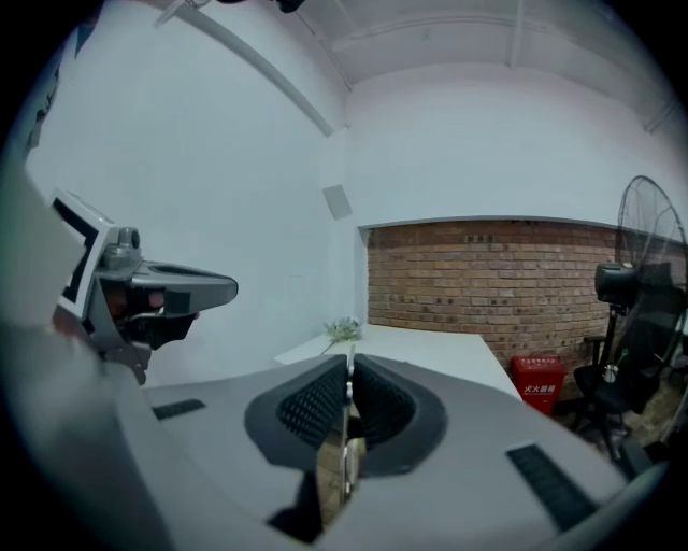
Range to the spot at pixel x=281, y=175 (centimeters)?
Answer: I'd say 70.3 centimeters.
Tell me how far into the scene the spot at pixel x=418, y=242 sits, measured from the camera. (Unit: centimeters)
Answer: Around 107.8 centimeters.
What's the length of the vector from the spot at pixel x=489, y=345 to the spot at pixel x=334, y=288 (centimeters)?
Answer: About 113.9 centimeters.
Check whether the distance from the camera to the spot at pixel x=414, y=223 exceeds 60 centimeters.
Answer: Yes.
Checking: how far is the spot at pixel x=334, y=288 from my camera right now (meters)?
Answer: Around 1.103 meters.
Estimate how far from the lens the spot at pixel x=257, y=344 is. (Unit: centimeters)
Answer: Approximately 58.6 centimeters.
